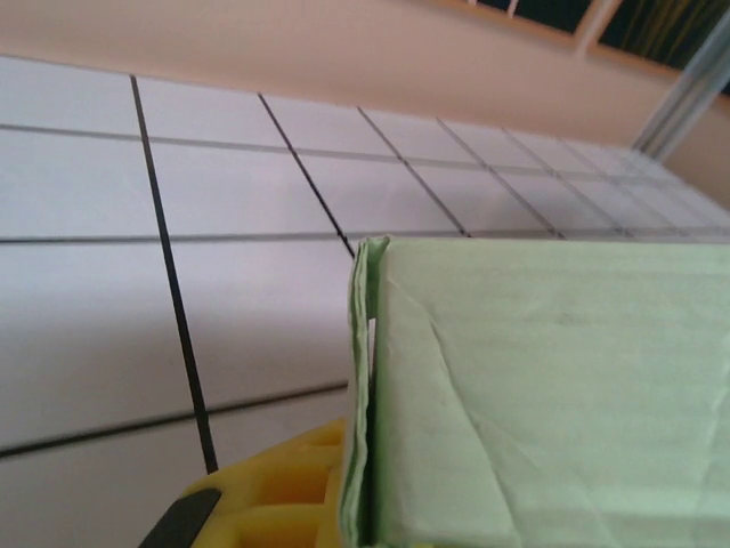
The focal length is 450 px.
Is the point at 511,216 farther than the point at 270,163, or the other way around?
the point at 511,216

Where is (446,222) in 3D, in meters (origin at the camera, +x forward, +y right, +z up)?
(0.329, 0.061, 0.040)

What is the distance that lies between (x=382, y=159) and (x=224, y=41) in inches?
6.80

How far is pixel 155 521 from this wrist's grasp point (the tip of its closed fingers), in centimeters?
8.5

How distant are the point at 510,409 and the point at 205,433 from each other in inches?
5.43

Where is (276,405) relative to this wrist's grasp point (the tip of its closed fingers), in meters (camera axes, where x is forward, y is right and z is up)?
(0.082, -0.035, -0.016)

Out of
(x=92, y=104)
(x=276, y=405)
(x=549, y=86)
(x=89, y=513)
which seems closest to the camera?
(x=89, y=513)

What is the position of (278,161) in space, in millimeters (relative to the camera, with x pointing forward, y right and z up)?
(317, -59, 81)

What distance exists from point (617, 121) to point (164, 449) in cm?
74.4

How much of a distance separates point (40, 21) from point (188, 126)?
0.466 ft

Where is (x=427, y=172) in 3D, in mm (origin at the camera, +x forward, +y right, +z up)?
(382, 54, 88)

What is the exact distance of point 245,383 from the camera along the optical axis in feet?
0.586

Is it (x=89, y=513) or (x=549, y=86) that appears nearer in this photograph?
(x=89, y=513)

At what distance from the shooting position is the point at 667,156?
70.6 centimetres

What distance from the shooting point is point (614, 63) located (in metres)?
0.589

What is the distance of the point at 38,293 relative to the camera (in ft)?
0.586

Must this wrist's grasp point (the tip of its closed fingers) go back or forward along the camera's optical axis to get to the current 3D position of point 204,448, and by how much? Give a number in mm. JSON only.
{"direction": "forward", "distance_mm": 61}

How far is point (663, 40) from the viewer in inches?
23.56

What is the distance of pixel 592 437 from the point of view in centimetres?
4.7

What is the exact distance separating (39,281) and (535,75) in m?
0.560

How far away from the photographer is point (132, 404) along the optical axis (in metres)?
0.158

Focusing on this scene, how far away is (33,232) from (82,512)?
0.432 feet

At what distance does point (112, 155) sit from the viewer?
0.858 feet

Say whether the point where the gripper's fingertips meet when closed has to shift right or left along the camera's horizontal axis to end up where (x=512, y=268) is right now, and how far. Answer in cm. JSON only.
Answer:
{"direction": "right", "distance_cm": 1.7}

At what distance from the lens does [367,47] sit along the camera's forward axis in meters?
0.439

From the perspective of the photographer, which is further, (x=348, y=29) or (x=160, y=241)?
(x=348, y=29)

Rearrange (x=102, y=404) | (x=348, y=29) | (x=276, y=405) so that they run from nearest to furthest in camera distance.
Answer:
(x=102, y=404), (x=276, y=405), (x=348, y=29)
